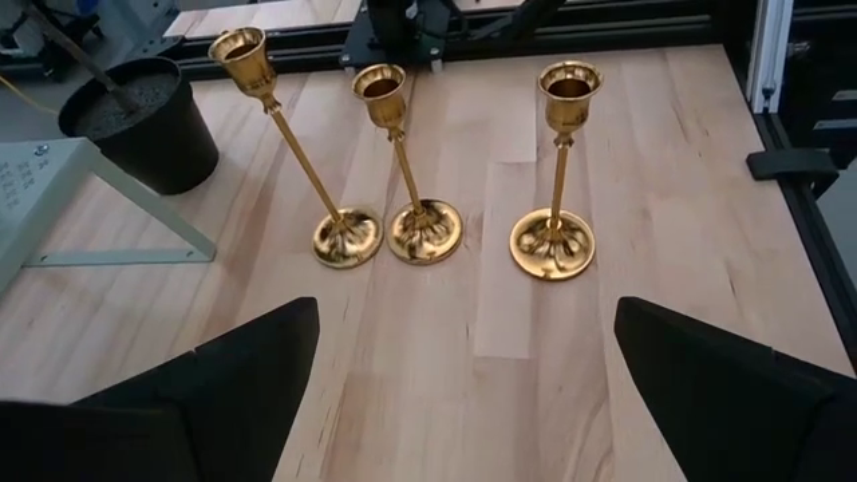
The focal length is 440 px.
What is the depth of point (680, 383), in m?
0.084
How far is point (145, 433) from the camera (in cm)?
5.1
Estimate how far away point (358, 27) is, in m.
0.544
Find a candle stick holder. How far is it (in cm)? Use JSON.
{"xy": [350, 232], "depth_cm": 38.6}
